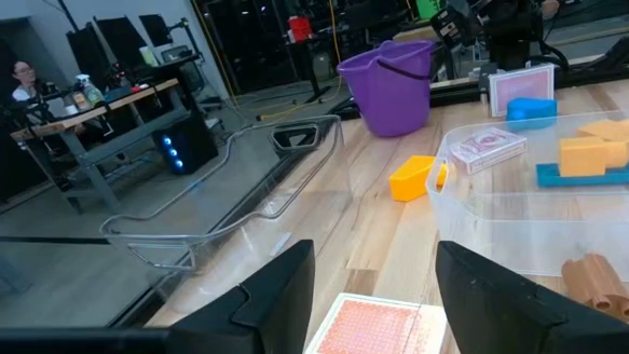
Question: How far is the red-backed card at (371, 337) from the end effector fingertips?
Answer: Roughly 16.5 cm.

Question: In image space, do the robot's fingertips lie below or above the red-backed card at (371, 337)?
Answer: Above.

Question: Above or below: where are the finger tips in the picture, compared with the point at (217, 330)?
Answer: Above.

